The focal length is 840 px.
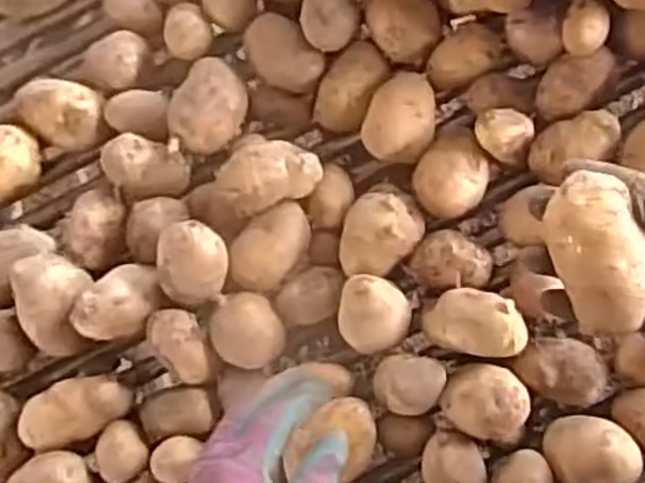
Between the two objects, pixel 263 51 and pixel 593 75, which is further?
pixel 263 51

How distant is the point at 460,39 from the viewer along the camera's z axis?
68.1 centimetres

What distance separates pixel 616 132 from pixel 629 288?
0.721 feet

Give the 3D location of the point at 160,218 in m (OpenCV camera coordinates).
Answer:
(-0.124, -0.016, 0.713)

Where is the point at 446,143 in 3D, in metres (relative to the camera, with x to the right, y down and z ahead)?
(0.100, -0.077, 0.670)

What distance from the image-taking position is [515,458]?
587mm

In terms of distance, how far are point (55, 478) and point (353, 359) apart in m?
0.242

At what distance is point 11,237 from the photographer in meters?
0.734

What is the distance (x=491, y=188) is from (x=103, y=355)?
1.157ft

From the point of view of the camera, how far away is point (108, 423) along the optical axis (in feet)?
2.295

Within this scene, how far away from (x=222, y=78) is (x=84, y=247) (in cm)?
17.6

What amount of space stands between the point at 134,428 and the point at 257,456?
25.3 centimetres

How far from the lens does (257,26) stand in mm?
720

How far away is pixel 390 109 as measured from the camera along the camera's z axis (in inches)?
26.65

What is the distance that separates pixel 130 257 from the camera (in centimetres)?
73.5

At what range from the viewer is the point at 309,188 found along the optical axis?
685 mm

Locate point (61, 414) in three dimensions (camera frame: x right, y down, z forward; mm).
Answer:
(-195, 135, 683)

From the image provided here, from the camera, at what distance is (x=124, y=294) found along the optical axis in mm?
681

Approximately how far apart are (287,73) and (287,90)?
1.4 centimetres
